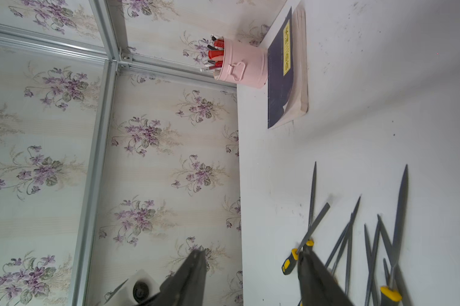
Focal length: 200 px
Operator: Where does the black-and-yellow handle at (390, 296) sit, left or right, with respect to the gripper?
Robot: Right
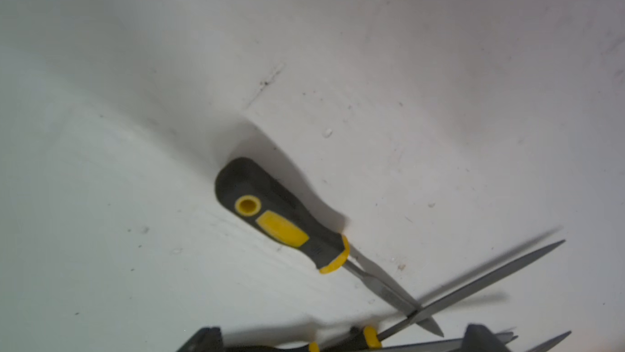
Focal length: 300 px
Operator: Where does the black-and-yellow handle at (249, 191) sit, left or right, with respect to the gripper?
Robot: Left
